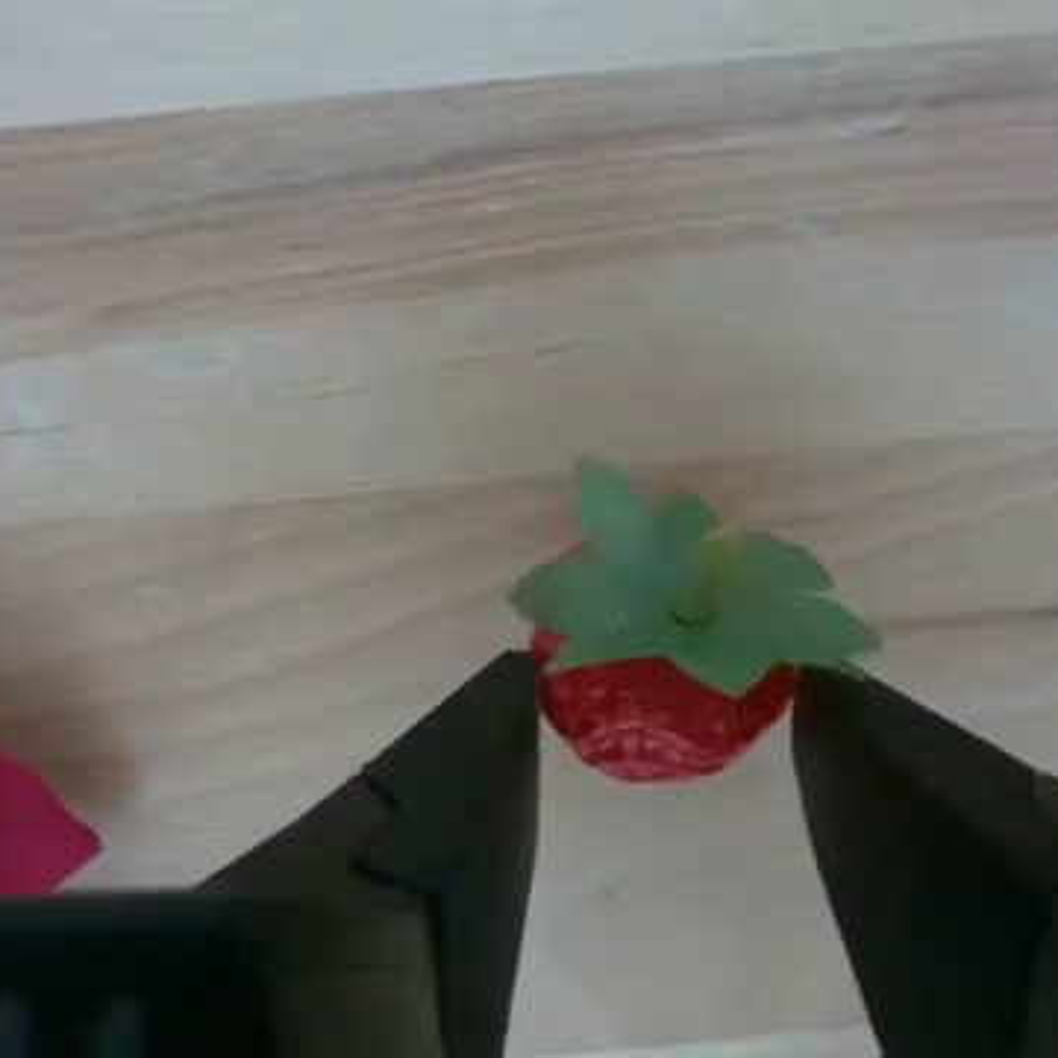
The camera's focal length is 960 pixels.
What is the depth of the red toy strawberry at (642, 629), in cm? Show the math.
Real size ~ 3.2 cm
Opposite edges: (530, 573), (790, 703)
Apparent size = sqrt((790 - 530)**2 + (703 - 573)**2) = 291 px
Depth = focal length * real size / apparent size = 960 * 3.2 / 291 = 10.6 cm
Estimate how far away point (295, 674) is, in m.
0.129
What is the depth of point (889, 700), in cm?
9.1
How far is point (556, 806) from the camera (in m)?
0.137
